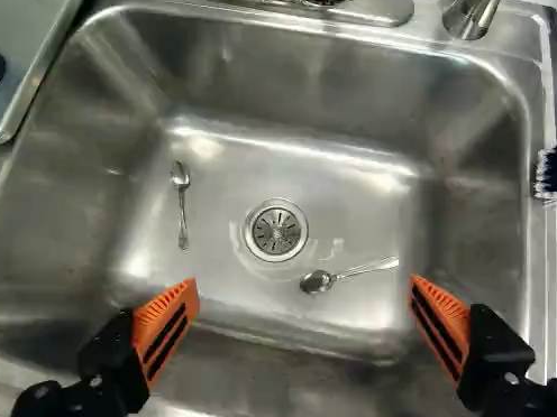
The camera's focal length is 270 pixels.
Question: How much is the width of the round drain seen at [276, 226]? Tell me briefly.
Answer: 11.1 centimeters or so.

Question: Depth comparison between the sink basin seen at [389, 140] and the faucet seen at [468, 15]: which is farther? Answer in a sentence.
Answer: It's the sink basin.

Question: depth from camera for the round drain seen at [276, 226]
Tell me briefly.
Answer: Roughly 47.9 centimeters.

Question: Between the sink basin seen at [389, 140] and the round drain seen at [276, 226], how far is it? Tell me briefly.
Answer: About 24.3 centimeters apart.

